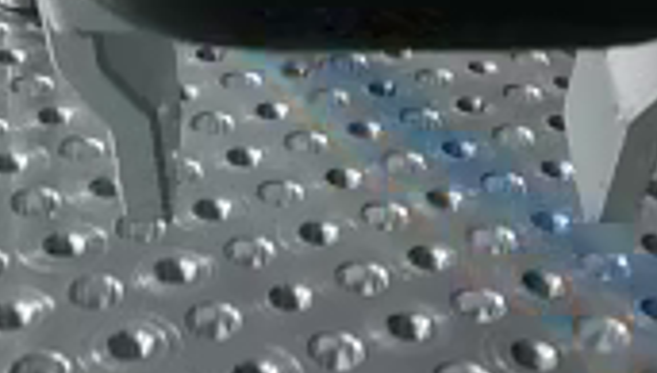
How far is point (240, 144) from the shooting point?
0.761 feet

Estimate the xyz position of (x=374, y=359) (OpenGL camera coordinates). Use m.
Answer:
(0.007, -0.027, -0.182)

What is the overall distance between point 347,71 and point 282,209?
59mm

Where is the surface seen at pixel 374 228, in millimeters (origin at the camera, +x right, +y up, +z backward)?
(8, -8, -212)

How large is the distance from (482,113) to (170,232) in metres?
0.081

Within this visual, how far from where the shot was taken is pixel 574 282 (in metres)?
0.204

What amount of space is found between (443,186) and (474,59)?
58 millimetres

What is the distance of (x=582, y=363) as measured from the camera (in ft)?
0.612

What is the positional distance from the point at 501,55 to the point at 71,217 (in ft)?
0.390

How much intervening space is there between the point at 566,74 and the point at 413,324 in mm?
103

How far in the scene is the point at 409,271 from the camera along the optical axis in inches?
7.96

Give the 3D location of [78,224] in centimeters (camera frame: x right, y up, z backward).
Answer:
(-4.4, -0.7, -20.3)

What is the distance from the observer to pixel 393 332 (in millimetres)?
188

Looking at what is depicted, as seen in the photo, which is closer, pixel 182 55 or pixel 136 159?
pixel 136 159

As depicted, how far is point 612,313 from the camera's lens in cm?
19.8

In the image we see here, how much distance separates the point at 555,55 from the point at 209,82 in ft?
0.280

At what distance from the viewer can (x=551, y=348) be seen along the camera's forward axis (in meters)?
0.189

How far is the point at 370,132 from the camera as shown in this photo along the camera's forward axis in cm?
24.4

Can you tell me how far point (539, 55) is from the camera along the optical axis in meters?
0.279
